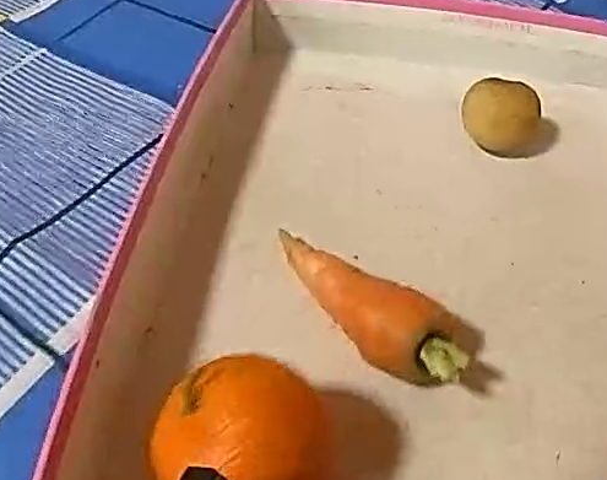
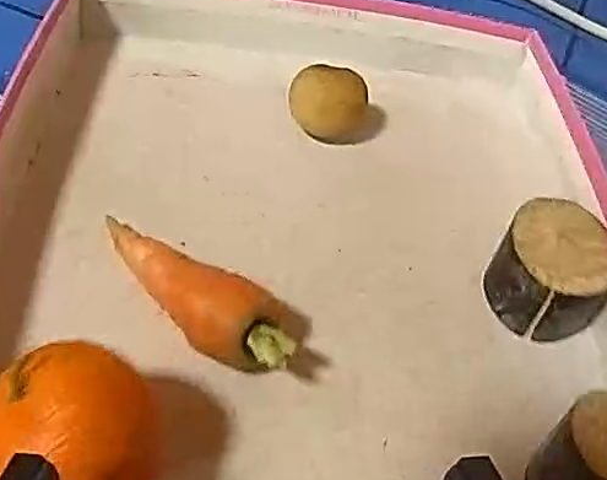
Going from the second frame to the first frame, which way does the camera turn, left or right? left
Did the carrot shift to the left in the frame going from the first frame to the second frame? yes
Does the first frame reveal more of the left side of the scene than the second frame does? yes
